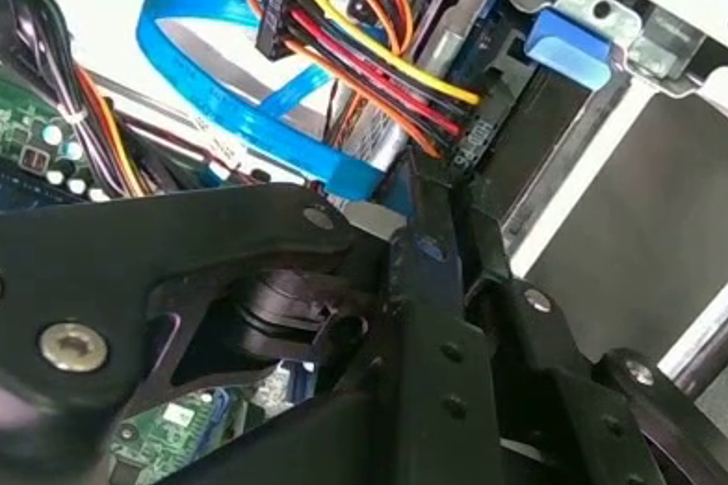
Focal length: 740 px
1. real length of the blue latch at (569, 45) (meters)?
Best guess, 0.017 meters.
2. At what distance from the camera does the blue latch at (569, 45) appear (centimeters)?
The depth is 14.1 centimeters.
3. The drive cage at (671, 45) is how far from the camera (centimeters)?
I'd say 15.0 centimeters.
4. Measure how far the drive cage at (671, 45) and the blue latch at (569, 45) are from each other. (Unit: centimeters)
The distance is about 2.5 centimeters.
